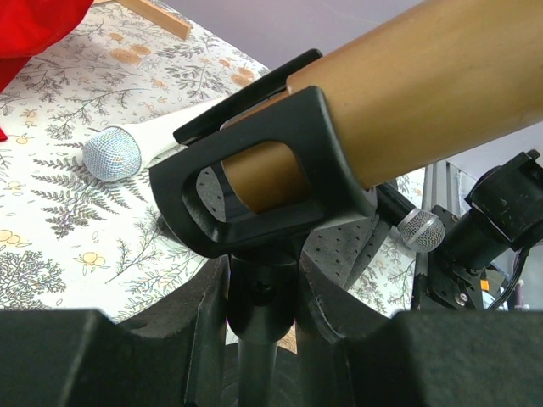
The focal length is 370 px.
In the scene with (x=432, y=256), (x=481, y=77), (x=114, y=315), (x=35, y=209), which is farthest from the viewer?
(x=432, y=256)

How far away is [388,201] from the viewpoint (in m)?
0.457

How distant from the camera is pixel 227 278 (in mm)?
115

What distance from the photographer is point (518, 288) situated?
1.595ft

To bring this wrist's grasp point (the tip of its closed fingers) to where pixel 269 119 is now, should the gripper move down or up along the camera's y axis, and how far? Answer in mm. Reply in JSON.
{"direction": "up", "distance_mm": 38}

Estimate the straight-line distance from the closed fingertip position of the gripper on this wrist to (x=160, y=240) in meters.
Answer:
0.186

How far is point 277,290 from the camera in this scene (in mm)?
110

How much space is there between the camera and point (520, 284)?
1.611 feet

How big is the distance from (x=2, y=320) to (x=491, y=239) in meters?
0.480

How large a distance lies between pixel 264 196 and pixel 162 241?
9.69 inches

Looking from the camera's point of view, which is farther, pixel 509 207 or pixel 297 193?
pixel 509 207

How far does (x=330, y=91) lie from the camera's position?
76 millimetres

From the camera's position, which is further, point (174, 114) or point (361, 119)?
point (174, 114)

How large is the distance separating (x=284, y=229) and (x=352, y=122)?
0.029 metres

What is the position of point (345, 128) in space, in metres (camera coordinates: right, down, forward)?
(0.015, -0.015, 0.075)

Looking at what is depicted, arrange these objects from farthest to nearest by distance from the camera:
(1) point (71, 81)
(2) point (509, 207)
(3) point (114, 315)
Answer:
(1) point (71, 81) → (2) point (509, 207) → (3) point (114, 315)

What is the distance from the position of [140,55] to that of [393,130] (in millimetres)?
531

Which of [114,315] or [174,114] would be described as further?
[174,114]

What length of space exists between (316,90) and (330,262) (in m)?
0.280

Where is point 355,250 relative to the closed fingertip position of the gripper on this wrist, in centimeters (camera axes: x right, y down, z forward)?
(8.9, 2.8, 22.2)

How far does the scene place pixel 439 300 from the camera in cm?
40.4

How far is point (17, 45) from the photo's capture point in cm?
31.3

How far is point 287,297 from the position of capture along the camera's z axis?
113mm

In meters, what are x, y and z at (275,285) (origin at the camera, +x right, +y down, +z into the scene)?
(0.001, 0.025, 0.109)

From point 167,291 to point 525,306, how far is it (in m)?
0.451

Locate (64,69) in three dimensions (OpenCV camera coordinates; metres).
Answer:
(-0.243, -0.157, 0.423)

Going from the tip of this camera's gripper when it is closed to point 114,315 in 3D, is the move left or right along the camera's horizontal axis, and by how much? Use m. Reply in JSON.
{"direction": "left", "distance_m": 0.106}
